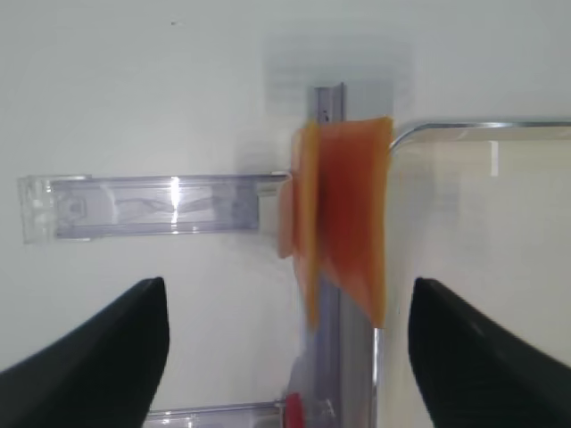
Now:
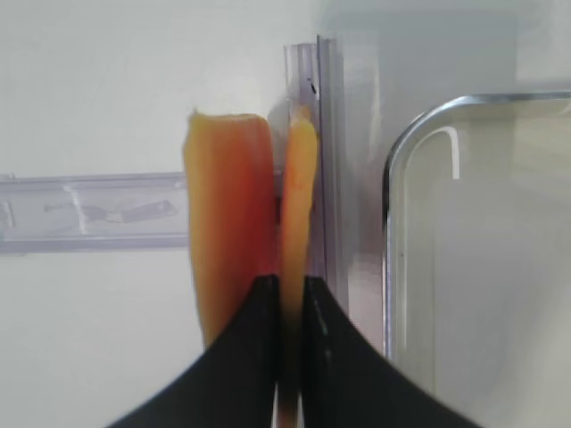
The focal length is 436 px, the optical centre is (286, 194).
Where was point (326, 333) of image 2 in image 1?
on the gripper
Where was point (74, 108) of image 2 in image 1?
[149, 125]
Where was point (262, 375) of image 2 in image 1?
on the gripper
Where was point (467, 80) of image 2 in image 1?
[426, 116]
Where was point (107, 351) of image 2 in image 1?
hidden
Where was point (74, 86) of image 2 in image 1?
[151, 108]
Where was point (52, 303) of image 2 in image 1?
[109, 281]
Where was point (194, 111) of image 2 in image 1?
[242, 129]
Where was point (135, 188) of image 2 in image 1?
[191, 186]
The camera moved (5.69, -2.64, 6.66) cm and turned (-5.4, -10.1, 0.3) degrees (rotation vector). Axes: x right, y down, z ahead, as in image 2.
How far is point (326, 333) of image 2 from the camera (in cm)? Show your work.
In image 1: it moves with the camera, so can't triangulate
Depth ≈ 8.6 cm
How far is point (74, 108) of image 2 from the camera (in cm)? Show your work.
In image 1: (149, 125)
Lens distortion: small
Without the rotation = (149, 125) rotated by (5.4, 10.1, -0.3) degrees = (228, 86)
Shift in x = 228 - 74 = 154 px
Pixels from centre = 228 - 286 = -58 px
Depth = (focal length × move right - pixels from centre × move ahead) / shift = (436 × 5.69 - (-58) × 6.66) / 154 = (2480.84 - (-386.28)) / 154 = 2867.12 / 154 = 18.6 cm
